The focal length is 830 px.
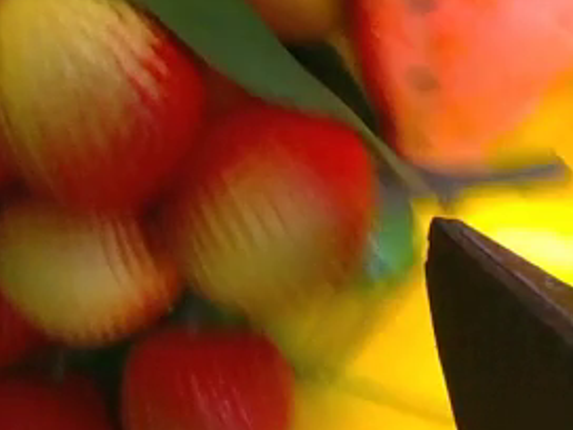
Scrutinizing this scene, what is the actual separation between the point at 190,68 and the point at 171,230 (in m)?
0.029

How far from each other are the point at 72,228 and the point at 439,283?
64mm

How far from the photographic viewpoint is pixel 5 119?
120 mm

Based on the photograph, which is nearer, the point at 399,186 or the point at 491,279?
the point at 491,279

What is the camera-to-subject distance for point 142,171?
126 millimetres

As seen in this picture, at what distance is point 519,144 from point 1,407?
0.139m

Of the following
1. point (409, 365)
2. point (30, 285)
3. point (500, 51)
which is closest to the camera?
point (30, 285)

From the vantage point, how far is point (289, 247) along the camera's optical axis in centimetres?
13.2

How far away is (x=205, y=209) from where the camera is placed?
0.131 metres

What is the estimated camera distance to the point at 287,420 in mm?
172

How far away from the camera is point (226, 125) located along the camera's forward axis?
0.130m

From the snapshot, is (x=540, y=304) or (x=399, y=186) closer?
(x=540, y=304)

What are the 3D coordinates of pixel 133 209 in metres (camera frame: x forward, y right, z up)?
(0.143, -0.027, 0.001)

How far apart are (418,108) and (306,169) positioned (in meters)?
0.063

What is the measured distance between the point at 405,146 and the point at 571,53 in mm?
42

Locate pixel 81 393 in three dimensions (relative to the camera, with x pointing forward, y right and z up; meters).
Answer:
(0.171, -0.043, -0.036)

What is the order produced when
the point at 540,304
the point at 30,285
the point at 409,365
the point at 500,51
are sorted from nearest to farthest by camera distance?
the point at 540,304
the point at 30,285
the point at 500,51
the point at 409,365

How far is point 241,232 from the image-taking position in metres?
0.130

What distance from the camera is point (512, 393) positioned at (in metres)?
0.109

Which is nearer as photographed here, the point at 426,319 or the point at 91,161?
the point at 91,161

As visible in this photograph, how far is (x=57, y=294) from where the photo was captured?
148 mm

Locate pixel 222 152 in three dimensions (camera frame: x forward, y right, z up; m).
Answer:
(0.129, -0.010, 0.010)

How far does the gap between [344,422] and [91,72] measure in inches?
5.27
